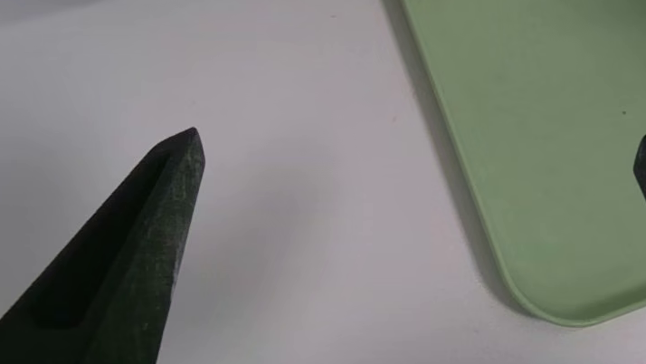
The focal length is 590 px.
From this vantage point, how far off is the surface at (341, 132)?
28.2 cm

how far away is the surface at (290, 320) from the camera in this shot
26.7 cm

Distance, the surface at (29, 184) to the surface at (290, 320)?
13.9 cm

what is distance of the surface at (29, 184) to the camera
28.6 cm

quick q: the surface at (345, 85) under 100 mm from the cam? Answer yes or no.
no

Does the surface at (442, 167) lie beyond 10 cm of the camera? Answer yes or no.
yes

